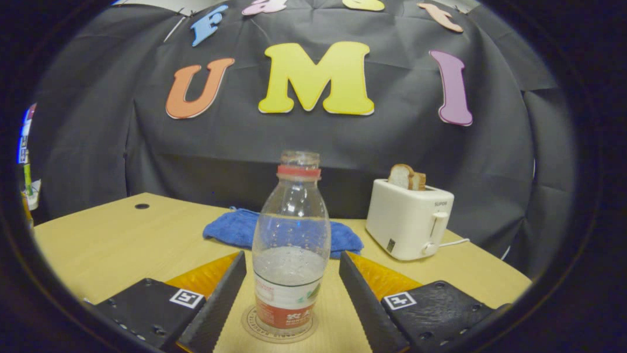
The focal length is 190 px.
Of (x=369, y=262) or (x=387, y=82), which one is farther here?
(x=387, y=82)

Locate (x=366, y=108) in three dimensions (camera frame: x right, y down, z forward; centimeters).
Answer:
(15.1, -21.2, 48.1)

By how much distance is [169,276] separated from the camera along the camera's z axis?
0.627 ft

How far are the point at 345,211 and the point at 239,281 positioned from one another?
0.47 m

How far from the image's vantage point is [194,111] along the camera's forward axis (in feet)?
1.86

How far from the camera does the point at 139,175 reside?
627 millimetres

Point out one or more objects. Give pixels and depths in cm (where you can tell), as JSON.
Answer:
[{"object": "blue cloth", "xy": [236, 228], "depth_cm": 36.3}, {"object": "round coaster", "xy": [277, 336]}, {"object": "clear water bottle", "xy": [291, 215]}, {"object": "white toaster", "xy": [408, 227], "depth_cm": 31.0}]

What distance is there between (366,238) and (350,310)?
0.26 metres

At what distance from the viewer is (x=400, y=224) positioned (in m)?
0.33

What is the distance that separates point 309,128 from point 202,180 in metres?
0.42

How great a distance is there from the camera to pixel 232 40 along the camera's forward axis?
54.3cm

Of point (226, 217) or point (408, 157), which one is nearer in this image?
point (226, 217)

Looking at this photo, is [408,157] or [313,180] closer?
[313,180]

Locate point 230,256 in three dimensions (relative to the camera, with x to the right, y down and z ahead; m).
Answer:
(-0.064, 0.073, 0.126)

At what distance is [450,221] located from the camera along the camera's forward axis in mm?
491

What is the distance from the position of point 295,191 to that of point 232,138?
513mm

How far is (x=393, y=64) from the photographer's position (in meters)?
0.45

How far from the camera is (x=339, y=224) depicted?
45.8cm
